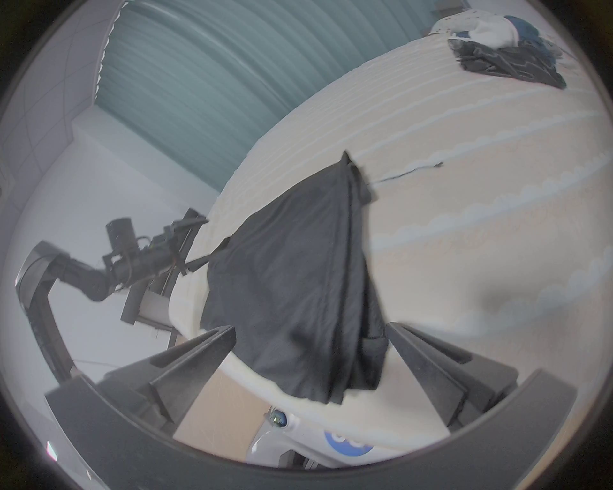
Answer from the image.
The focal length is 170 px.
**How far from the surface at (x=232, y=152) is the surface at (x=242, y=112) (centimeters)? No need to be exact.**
52 centimeters.

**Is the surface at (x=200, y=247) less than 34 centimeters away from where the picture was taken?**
No.

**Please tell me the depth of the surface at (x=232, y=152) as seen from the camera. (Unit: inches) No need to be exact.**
66 inches.

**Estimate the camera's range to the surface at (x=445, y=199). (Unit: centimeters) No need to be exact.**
11 centimeters.

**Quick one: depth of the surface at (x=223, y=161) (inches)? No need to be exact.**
71 inches.

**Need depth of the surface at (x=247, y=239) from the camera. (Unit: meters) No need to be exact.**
0.26 meters.

